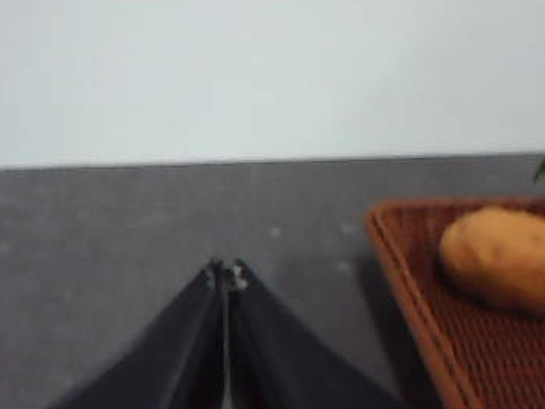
What's the distance to point column 539, row 321 from the camera position?
47.2 cm
Is point column 274, row 240 further back in the scene than point column 381, row 231? (Y/N)
Y
How far is point column 284, row 400 from me, looking through this camera?
8.4 cm
Depth to point column 304, row 2, please.
73.1 cm
Depth of point column 85, row 152 from the viewer?
76.8 cm
Find the distance between point column 85, row 152 and point column 381, row 231.
40.8 cm
